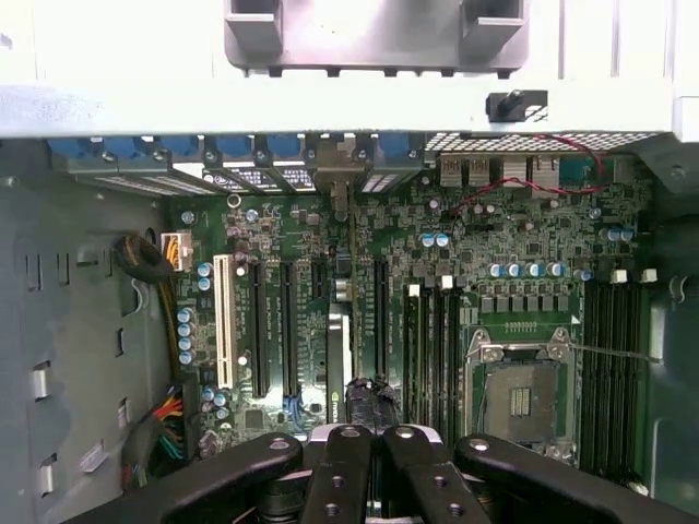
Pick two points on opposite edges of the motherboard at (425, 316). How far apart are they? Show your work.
Physical size ≈ 27.2 cm
Endpoints: (178, 316), (584, 316)
Apparent size = 584 - 178 = 406 px
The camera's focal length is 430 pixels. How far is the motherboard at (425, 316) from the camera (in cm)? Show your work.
Distance = focal length × physical size / apparent size = 430 × 27.2 / 406 = 28.8 cm
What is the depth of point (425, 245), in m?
0.280
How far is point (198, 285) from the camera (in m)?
0.281
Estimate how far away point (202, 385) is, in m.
0.284
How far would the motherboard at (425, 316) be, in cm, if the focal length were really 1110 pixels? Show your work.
Distance = focal length × physical size / apparent size = 1110 × 27.2 / 406 = 74.4 cm
